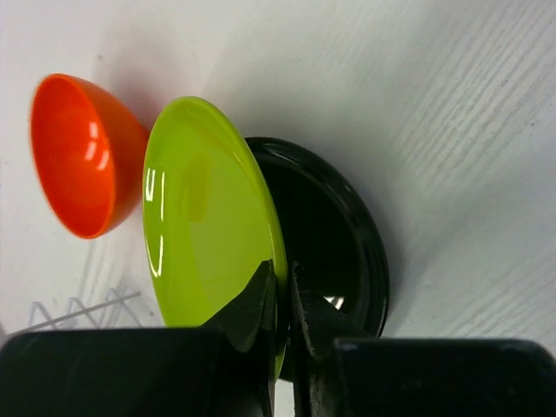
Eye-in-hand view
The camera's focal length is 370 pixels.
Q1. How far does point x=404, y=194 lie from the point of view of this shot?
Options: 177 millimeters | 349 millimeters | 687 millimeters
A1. 177 millimeters

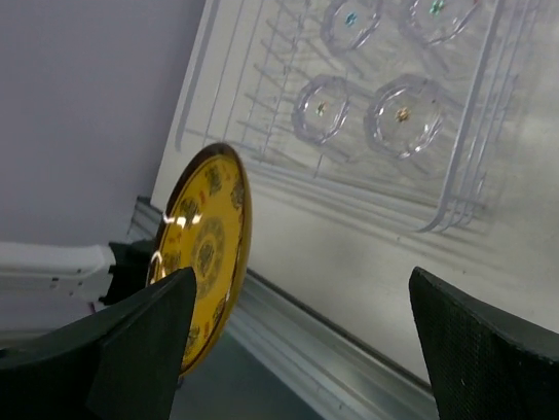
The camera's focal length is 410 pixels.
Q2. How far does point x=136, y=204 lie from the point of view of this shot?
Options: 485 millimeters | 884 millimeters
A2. 884 millimeters

